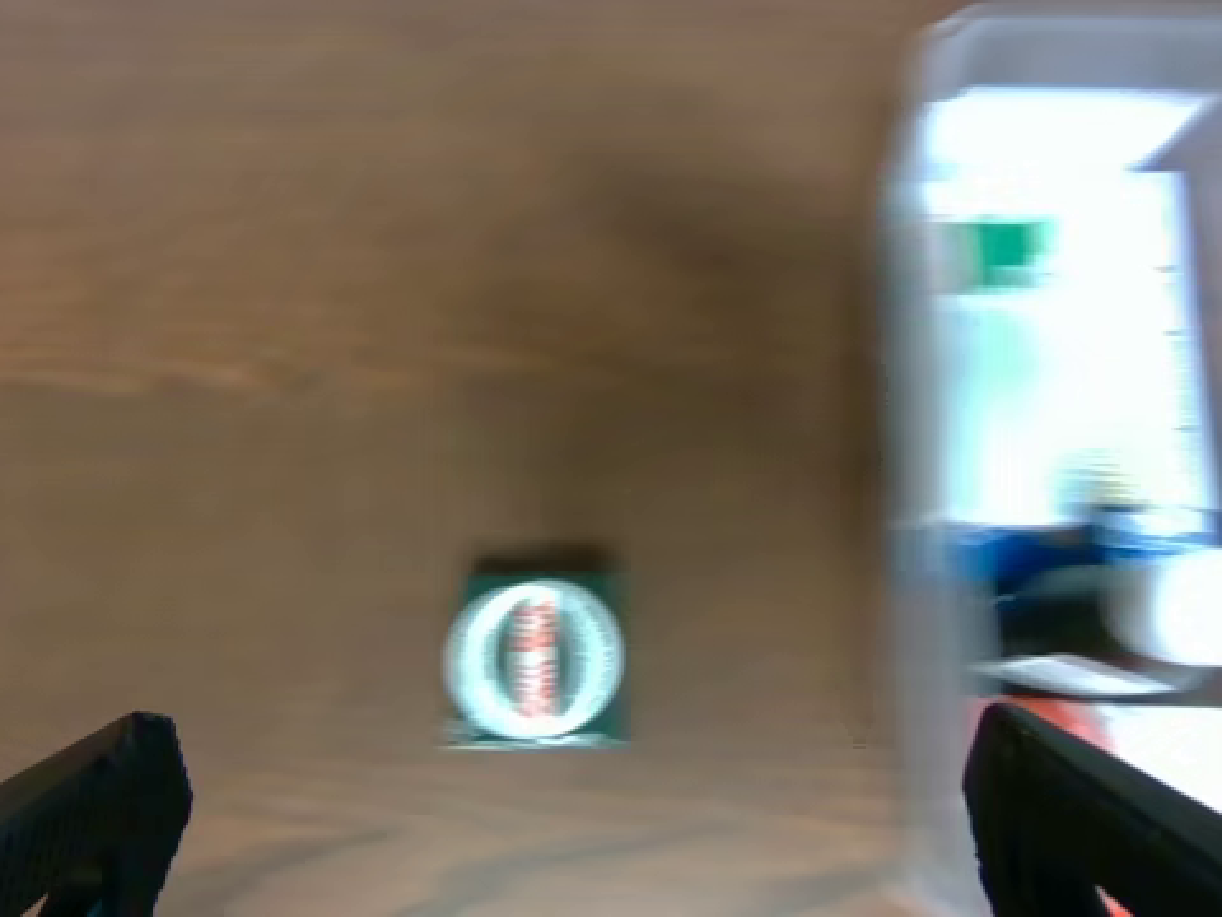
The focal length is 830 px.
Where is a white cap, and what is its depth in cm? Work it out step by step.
Location: (1220, 607)
Edges: (1214, 548), (1214, 666)
Size in pixels = 666 − 548 = 118 px
Real size ≈ 3.1 cm
Distance = focal length × real size ÷ size in pixels = 830 × 3.1 ÷ 118 = 21.8 cm
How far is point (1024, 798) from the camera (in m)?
0.079
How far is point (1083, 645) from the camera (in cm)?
25.3
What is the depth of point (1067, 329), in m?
0.319
